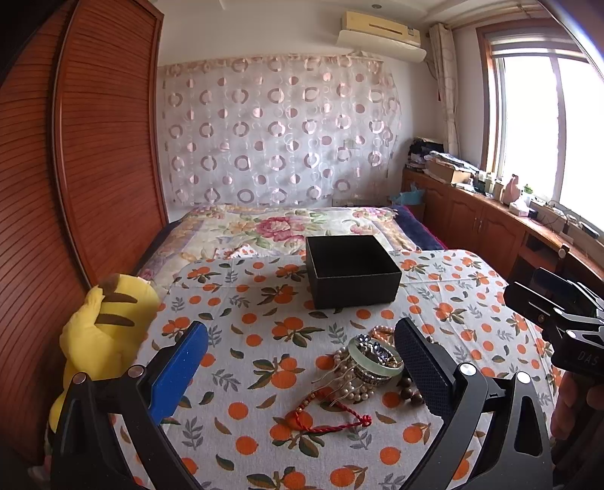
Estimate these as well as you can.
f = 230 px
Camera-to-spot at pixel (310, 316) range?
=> Somewhere near 0.321 metres.
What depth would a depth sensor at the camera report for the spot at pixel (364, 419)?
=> Maybe 0.177 metres.
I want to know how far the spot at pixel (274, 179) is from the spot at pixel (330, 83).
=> Looks like 1.078 metres.
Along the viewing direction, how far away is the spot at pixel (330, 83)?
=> Looks like 1.674 metres.
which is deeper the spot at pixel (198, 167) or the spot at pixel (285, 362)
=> Probably the spot at pixel (198, 167).
